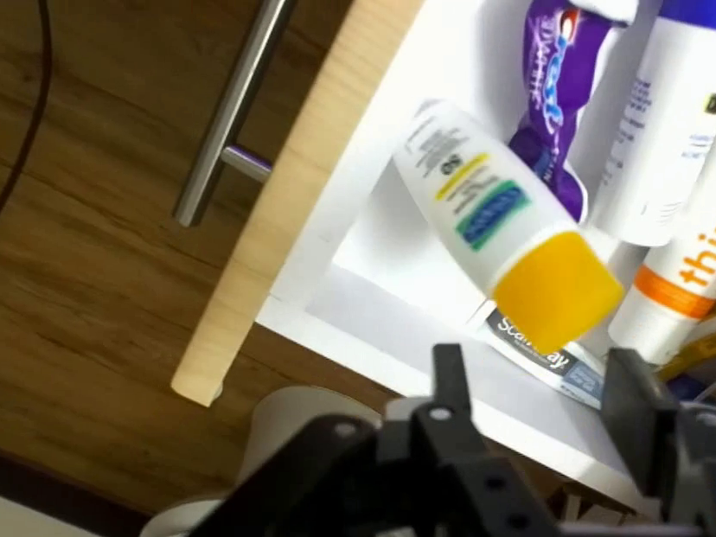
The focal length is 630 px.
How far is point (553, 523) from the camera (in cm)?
8.9
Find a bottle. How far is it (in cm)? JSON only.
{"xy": [499, 219], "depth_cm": 22.6}
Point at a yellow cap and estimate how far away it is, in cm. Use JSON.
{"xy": [556, 295], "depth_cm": 22.1}
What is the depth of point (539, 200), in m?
0.228
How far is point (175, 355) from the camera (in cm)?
130.5
